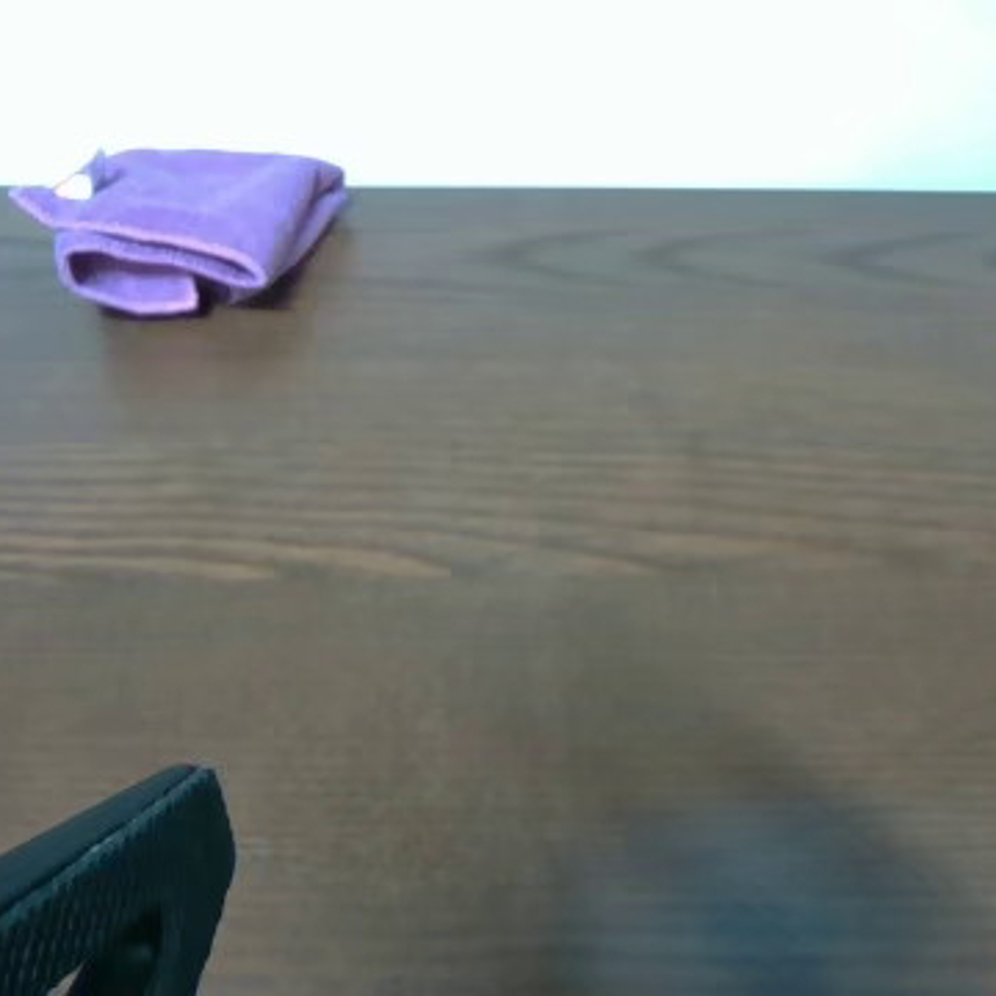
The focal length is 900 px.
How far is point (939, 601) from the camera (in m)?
0.321
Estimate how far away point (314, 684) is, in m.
0.286
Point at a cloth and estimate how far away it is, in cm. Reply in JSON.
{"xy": [195, 222], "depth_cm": 43.9}
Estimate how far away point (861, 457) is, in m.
0.383
